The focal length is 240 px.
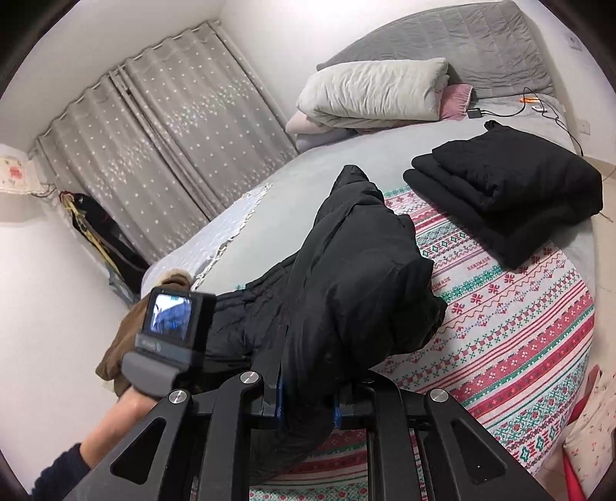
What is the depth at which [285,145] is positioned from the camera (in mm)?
2398

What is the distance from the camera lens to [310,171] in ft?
3.52

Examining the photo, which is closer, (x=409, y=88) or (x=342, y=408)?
(x=342, y=408)

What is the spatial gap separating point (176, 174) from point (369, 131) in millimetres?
1745

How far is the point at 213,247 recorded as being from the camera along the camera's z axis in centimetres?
93.6

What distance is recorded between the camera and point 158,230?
74.05 inches

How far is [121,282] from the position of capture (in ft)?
5.50

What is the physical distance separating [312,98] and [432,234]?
121.3 cm

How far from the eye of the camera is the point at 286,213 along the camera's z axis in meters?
0.77

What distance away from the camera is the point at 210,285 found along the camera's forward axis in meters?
0.67

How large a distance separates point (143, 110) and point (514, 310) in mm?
2788

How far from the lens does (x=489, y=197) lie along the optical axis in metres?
0.23

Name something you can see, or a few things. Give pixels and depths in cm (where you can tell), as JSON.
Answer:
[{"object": "folded black garment", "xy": [508, 193], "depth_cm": 20.0}, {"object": "patterned blanket", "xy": [520, 328]}]

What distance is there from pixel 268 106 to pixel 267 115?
0.430 ft

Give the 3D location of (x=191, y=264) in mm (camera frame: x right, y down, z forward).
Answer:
(-511, -34, 937)

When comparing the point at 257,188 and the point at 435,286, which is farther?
the point at 257,188

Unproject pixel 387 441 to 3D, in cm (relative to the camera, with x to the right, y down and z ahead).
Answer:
(2.0, 4.4, 4.9)
